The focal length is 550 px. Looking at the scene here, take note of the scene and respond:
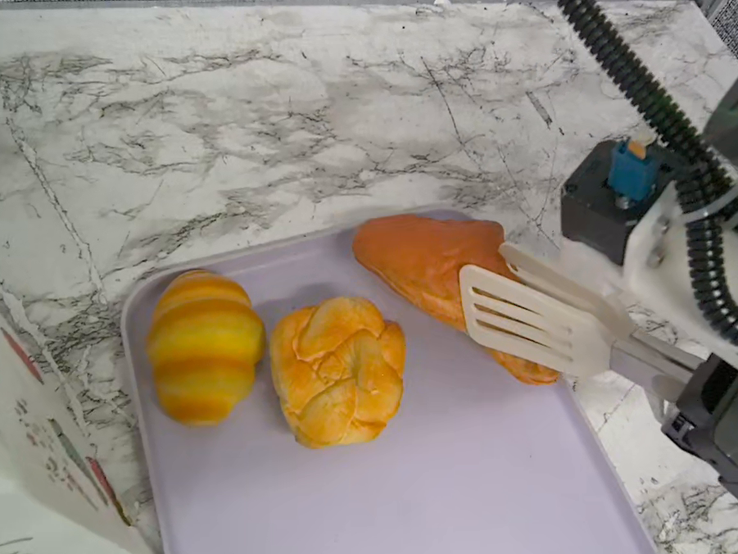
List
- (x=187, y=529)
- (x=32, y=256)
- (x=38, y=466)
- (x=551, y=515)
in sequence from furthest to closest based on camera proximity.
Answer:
1. (x=32, y=256)
2. (x=551, y=515)
3. (x=187, y=529)
4. (x=38, y=466)

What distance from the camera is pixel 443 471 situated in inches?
13.37

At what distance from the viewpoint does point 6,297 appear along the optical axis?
34.9 centimetres

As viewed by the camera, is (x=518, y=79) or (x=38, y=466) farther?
(x=518, y=79)

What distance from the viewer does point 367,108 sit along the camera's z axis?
0.489 metres

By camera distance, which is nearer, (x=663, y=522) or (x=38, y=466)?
(x=38, y=466)

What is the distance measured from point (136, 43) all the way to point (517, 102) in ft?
1.139

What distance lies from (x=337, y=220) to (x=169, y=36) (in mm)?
227

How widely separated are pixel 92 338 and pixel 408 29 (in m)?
0.397

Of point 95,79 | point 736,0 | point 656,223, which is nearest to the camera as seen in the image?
point 656,223

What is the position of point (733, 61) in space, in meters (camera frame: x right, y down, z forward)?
(0.416, -0.230, 0.626)

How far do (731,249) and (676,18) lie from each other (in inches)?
23.69

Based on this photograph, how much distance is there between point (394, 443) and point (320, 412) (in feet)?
0.210

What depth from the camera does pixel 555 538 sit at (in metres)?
0.332

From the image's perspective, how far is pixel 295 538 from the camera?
1.010ft

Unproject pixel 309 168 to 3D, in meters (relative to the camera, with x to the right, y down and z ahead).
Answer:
(-0.047, -0.081, 0.445)

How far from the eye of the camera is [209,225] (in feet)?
1.324

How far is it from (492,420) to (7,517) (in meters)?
0.288

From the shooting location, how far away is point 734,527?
1.179ft

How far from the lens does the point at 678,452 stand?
1.241ft

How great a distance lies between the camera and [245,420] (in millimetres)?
335

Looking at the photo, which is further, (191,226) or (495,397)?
(191,226)

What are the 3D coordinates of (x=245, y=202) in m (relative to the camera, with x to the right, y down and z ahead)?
(-0.093, -0.052, 0.418)
